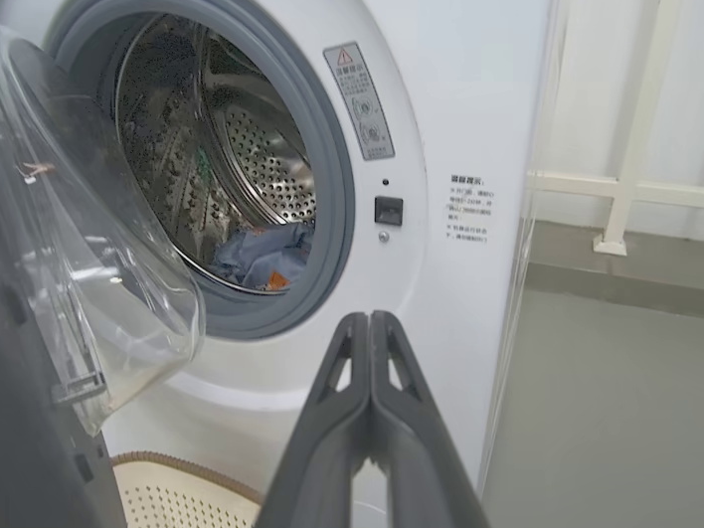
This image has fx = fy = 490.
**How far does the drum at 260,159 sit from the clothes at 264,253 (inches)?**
Just about 7.3 in.

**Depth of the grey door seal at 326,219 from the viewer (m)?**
Roughly 0.374 m.

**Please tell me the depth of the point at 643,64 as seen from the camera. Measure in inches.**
Its depth is about 36.4 in.

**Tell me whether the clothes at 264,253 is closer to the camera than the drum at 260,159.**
yes

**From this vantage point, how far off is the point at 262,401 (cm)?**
Somewhere near 49.7 cm.

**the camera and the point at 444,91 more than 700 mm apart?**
no

